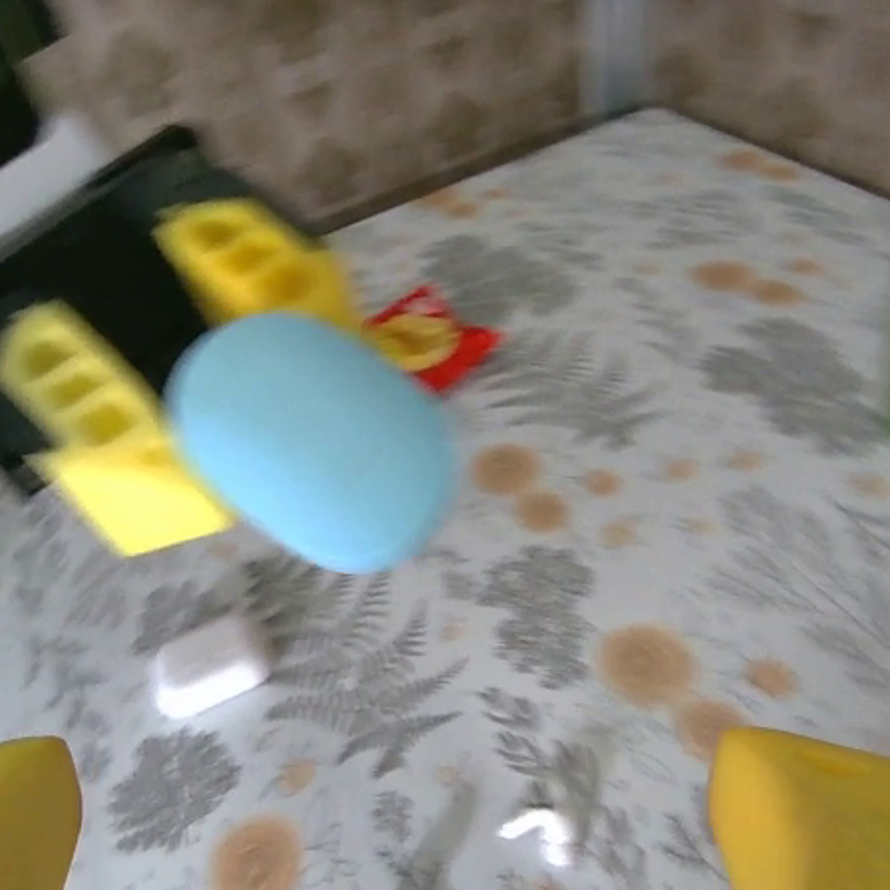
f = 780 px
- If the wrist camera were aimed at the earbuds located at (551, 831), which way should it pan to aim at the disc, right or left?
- left
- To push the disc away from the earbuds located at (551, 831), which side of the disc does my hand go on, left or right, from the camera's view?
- right
